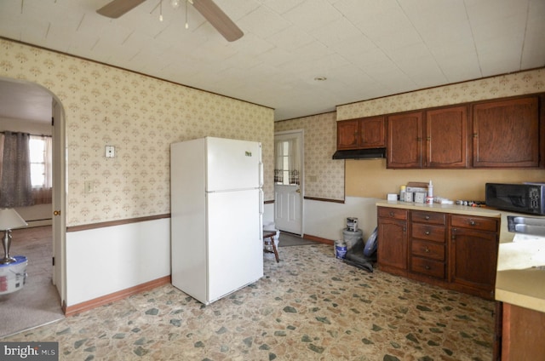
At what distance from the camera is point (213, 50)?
7.36 feet

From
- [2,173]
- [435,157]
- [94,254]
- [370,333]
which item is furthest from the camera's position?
[2,173]

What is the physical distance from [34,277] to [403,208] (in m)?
4.79

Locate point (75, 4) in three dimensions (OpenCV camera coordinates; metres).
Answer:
(-1.30, -1.16, 1.64)

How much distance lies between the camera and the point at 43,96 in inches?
148

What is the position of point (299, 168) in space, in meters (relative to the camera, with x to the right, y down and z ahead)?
(0.54, -0.25, 5.00)

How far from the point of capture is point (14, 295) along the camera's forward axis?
271cm

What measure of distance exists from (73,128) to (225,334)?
7.73 ft

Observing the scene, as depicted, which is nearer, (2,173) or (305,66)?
(305,66)

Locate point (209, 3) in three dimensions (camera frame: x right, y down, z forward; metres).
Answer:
(-0.33, -0.92, 1.30)

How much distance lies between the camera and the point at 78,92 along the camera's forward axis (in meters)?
2.39

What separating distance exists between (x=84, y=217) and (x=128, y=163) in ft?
2.19

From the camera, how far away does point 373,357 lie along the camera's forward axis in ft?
6.02

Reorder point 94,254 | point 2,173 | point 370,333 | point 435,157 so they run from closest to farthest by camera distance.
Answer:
point 370,333 < point 94,254 < point 435,157 < point 2,173

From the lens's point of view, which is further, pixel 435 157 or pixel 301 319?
pixel 435 157

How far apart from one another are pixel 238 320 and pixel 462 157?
3121mm

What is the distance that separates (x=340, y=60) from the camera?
2434 mm

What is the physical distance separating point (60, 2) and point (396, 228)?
12.5ft

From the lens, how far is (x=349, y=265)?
11.7 feet

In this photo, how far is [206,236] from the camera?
8.24 ft

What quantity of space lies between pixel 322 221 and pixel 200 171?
2.82 metres

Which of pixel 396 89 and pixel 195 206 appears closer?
pixel 195 206

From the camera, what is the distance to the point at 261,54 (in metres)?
2.32
